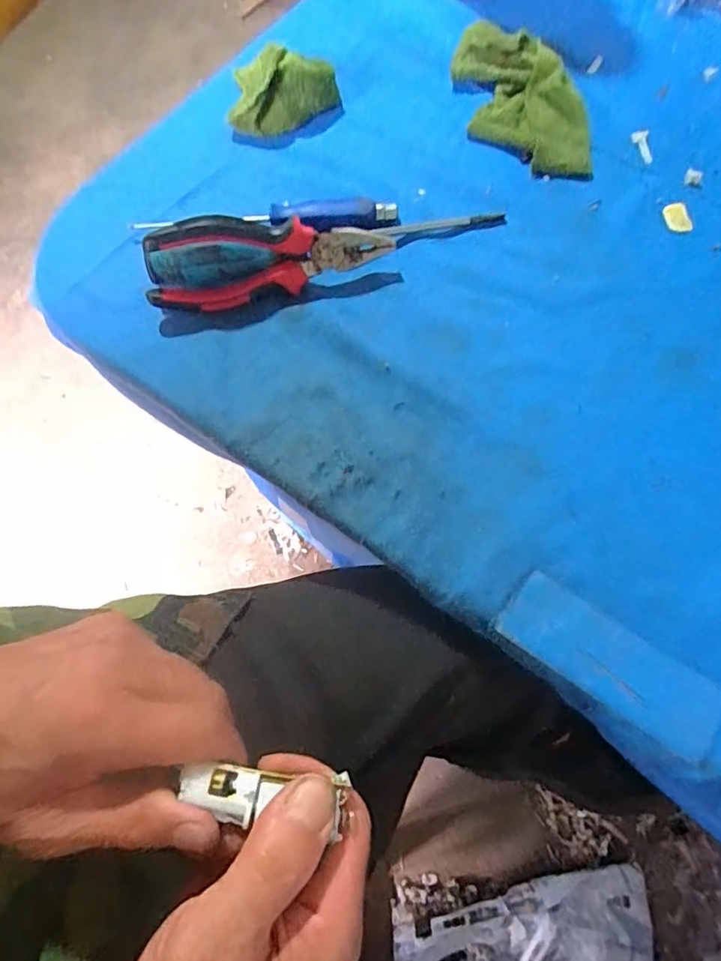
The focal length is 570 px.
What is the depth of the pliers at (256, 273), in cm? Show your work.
Opposite edges: (146, 269), (396, 245)
Real size parallel to the image plane: about 16.8 cm
Apparent size = sqrt((396 - 146)^2 + (269 - 245)^2) = 251 px
Distance = focal length * real size / apparent size = 570 * 16.8 / 251 = 38.2 cm
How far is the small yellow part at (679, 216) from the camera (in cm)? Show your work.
Opposite edges: (671, 203), (682, 234)
Real size parallel to the image plane: about 2.4 cm
Apparent size = sqrt((682 - 671)^2 + (234 - 203)^2) = 33 px
Distance = focal length * real size / apparent size = 570 * 2.4 / 33 = 41.5 cm
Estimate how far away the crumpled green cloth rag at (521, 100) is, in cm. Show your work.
Opposite edges: (493, 23), (537, 177)
Real size parallel to the image plane: about 12.6 cm
Apparent size = sqrt((537 - 493)^2 + (177 - 23)^2) = 160 px
Distance = focal length * real size / apparent size = 570 * 12.6 / 160 = 44.9 cm
